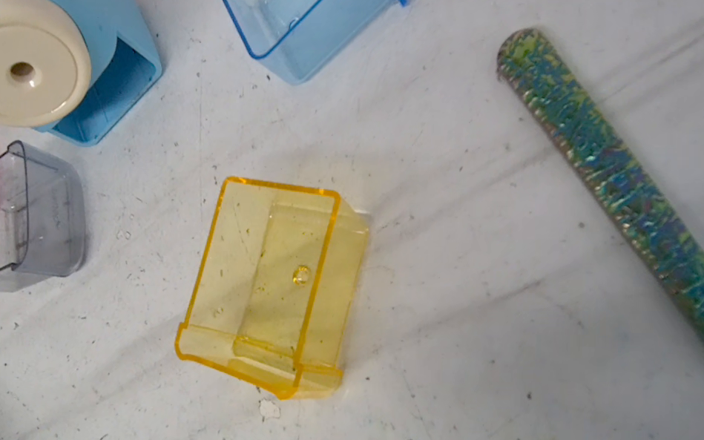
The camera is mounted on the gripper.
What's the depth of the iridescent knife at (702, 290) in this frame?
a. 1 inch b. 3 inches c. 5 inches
c. 5 inches

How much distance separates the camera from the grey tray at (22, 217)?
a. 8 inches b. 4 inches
a. 8 inches

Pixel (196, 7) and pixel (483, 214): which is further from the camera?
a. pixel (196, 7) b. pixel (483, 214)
a. pixel (196, 7)

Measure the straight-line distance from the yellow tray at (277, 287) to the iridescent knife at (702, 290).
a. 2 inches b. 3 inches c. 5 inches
c. 5 inches

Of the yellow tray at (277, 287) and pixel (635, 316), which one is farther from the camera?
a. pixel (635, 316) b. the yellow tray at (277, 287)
b. the yellow tray at (277, 287)

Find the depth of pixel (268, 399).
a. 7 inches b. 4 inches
a. 7 inches

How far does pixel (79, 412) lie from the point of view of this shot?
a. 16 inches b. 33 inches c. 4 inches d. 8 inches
d. 8 inches

